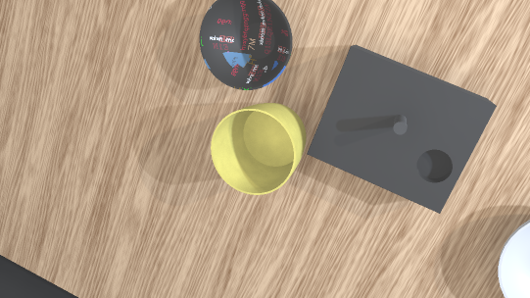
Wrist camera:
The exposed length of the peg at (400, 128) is 4.1 cm.
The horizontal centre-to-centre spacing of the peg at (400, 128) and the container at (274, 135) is 16.8 cm.
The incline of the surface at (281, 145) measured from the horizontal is 0 deg.
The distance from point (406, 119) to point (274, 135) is 18.3 cm.
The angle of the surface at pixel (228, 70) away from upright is 32 deg.
